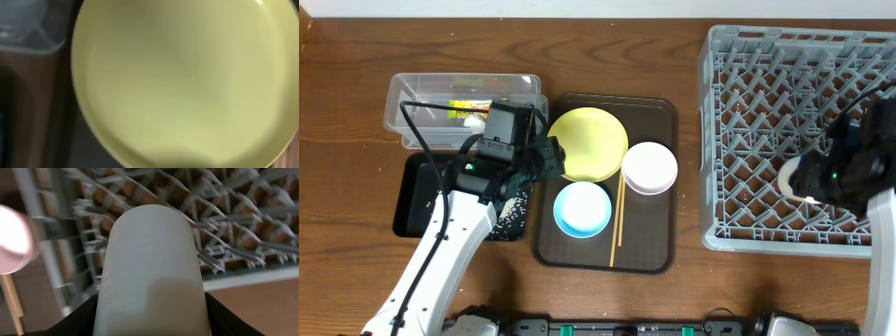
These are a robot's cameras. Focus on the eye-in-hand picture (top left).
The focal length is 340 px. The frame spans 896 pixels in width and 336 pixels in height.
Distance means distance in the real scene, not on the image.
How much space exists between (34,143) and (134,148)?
0.067 meters

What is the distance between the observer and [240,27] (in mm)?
277

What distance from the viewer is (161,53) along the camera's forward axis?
0.860 ft

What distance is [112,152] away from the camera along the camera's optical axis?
22.0cm

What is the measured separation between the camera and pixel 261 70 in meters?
0.278

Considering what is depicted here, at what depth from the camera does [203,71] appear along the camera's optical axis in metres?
0.268

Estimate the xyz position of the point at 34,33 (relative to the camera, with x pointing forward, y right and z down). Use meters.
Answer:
(0.241, -0.075, -0.032)

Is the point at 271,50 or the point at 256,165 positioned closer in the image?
the point at 256,165

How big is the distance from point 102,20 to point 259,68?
0.131m

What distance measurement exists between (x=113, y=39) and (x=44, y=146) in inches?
3.48

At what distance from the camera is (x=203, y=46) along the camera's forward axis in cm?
27.1

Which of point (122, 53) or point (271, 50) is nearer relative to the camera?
point (122, 53)

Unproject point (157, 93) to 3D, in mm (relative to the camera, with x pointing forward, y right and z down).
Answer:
(257, 7, 7)

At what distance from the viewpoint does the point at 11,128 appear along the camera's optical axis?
233 millimetres

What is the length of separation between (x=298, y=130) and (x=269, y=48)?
0.072 metres

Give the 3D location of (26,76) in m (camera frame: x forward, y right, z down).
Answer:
(0.240, -0.081, -0.004)

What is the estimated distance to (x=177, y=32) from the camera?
0.267m

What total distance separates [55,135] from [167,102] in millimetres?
82

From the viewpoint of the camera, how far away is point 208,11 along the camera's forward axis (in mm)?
273

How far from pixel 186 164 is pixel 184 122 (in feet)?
0.105

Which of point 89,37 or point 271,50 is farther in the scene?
point 271,50
